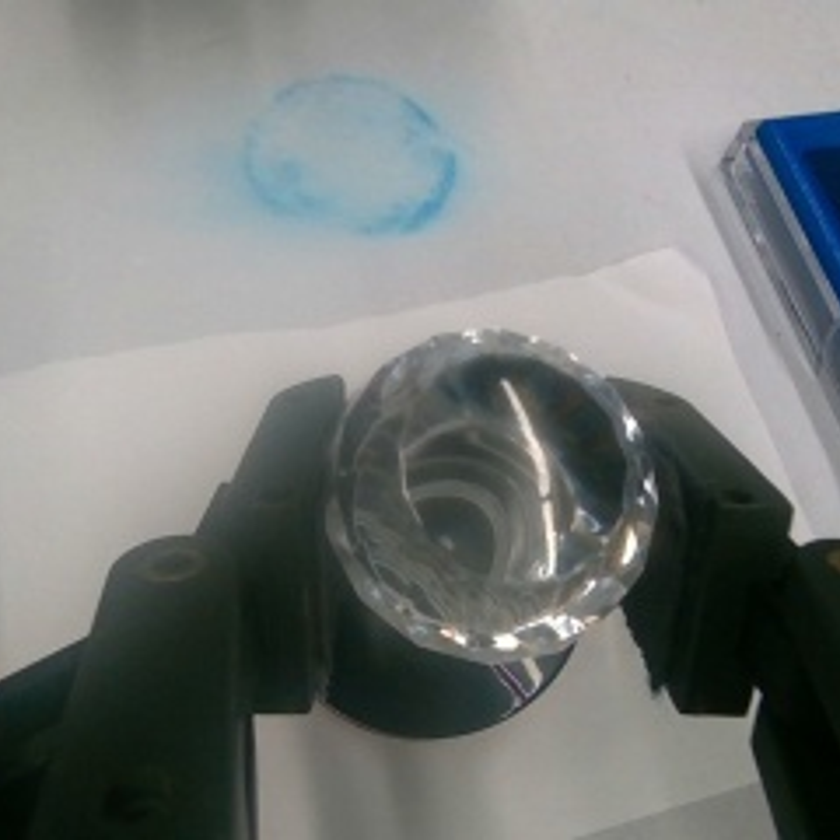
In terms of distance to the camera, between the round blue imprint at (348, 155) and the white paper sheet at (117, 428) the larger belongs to the round blue imprint.
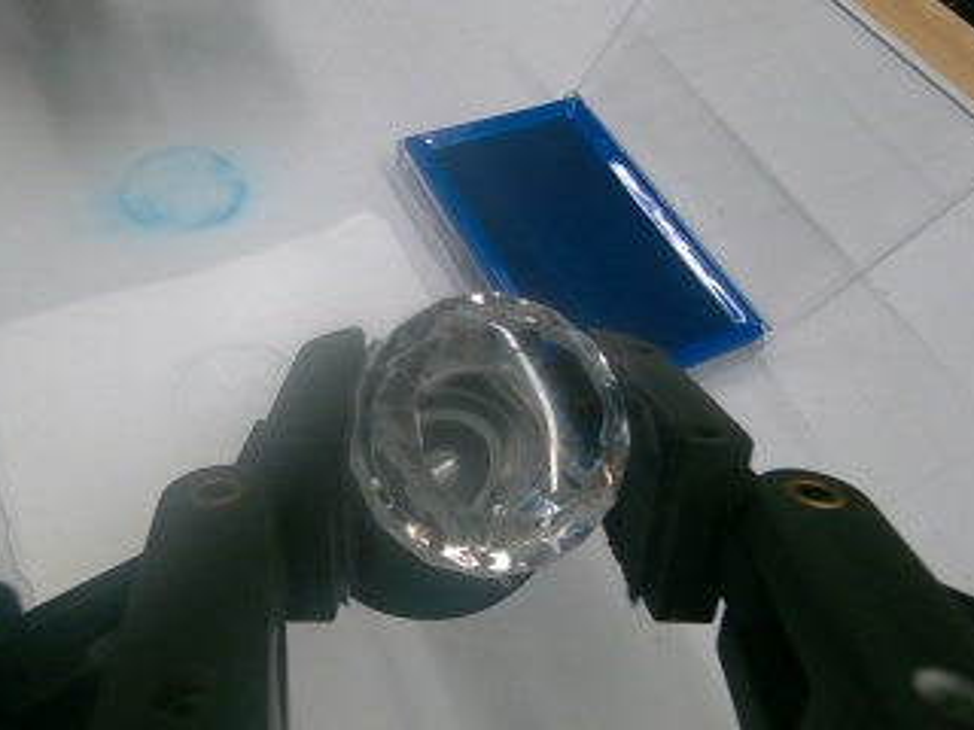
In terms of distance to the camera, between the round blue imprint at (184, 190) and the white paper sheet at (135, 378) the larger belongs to the round blue imprint.
